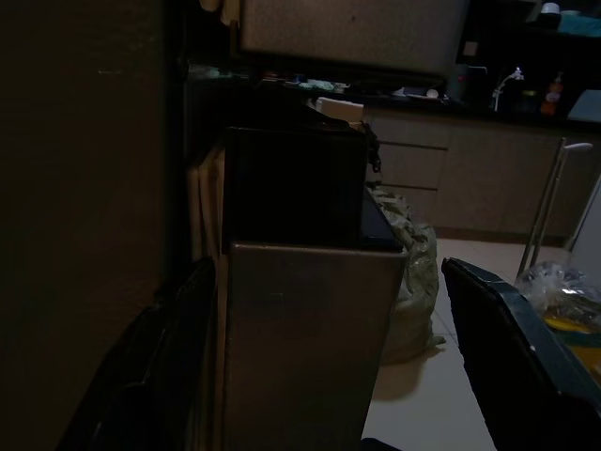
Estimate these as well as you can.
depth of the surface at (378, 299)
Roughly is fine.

approximately 111 millimeters

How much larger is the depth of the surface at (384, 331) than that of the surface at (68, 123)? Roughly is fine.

approximately 25 millimeters

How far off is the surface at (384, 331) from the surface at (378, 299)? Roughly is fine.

approximately 13 millimeters

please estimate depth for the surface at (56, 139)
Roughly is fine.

approximately 92 millimeters

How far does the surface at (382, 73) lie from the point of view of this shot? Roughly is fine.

approximately 83 millimeters

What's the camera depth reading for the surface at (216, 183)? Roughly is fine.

approximately 102 millimeters

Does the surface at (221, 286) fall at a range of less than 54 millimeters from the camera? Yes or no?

no

